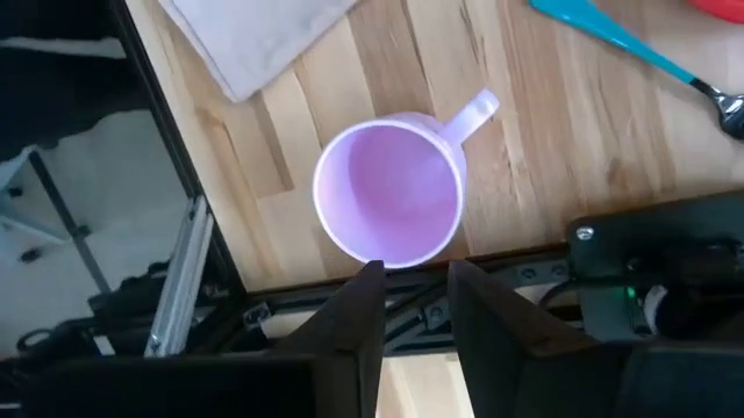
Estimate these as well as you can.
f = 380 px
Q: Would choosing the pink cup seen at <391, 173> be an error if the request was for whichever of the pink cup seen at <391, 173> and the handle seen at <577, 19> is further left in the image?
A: no
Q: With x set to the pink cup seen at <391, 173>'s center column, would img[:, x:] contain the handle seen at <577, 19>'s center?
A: yes
